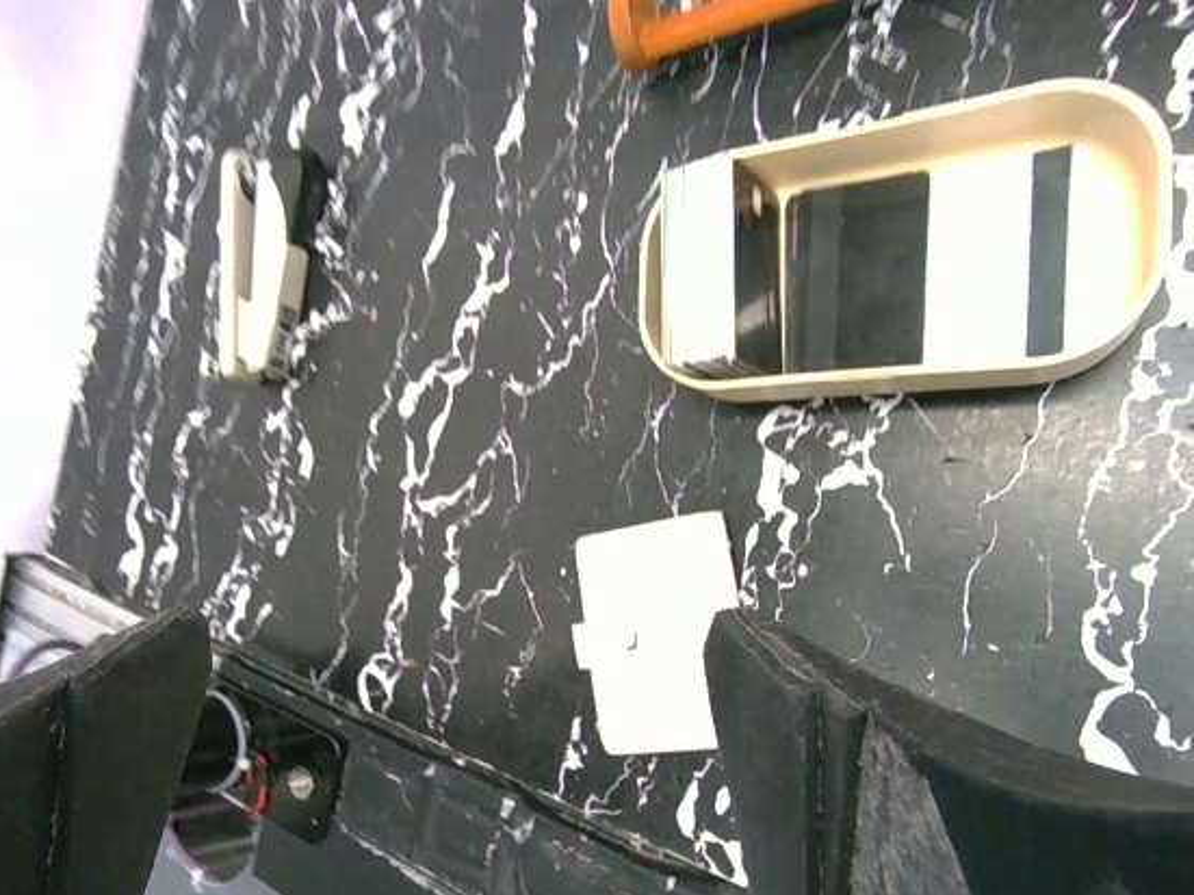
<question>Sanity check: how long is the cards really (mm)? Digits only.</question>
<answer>90</answer>
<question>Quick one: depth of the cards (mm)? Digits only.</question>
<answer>346</answer>
